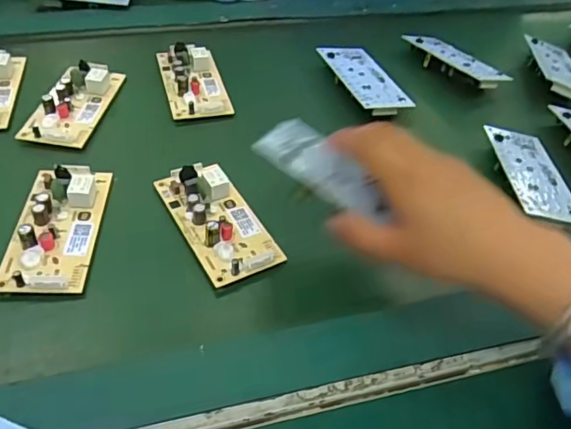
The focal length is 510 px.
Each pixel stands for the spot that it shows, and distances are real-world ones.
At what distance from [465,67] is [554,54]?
12.0cm

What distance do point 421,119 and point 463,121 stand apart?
41 millimetres

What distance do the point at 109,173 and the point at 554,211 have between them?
0.34 meters

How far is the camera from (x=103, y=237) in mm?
372

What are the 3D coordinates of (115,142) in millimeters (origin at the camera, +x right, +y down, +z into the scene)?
(-145, -61, 443)

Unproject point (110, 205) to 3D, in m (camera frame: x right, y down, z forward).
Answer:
(-0.132, -0.007, 0.392)

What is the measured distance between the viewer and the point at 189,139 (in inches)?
17.89

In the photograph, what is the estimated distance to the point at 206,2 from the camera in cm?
61.0

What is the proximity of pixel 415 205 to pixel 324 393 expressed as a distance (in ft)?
0.40

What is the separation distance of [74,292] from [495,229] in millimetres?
260

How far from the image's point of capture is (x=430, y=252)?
0.898ft

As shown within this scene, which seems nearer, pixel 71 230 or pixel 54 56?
pixel 71 230

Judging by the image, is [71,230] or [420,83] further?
[420,83]

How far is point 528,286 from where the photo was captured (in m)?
0.26

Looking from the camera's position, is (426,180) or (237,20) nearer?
(426,180)

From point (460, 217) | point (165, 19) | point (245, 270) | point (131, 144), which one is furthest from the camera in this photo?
point (165, 19)

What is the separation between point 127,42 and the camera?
0.55 metres

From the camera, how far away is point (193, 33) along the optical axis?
1.849ft

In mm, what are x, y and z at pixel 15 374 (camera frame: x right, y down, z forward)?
(-156, 92, 301)

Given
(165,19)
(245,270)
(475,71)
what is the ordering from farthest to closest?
(165,19) > (475,71) > (245,270)

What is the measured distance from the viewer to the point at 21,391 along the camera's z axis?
0.30 metres

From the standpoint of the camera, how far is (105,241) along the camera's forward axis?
1.211 ft

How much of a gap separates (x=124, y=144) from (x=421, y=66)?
12.60 inches
